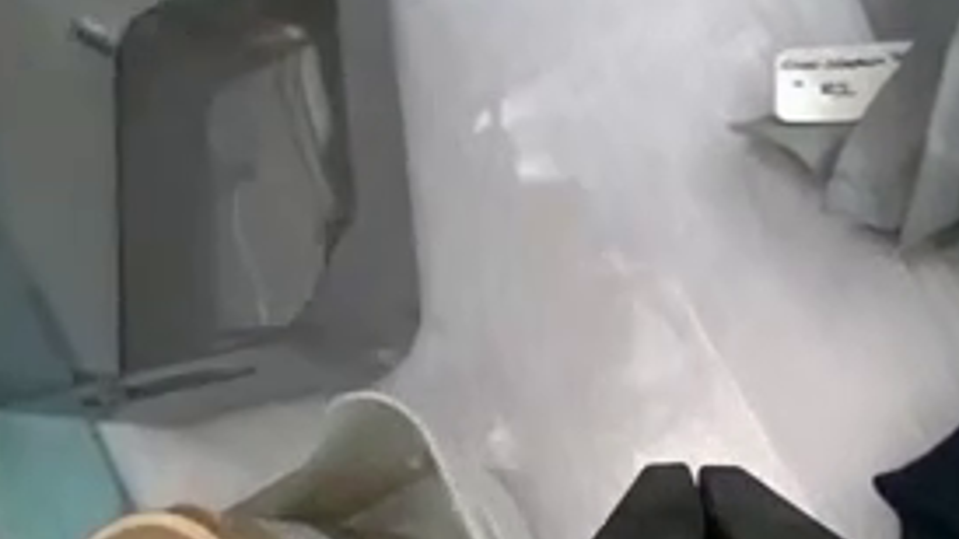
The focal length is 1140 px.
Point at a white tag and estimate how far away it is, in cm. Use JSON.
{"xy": [831, 82], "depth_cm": 36.5}
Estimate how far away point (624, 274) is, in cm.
38.2
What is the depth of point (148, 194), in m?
0.44
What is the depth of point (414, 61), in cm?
42.8
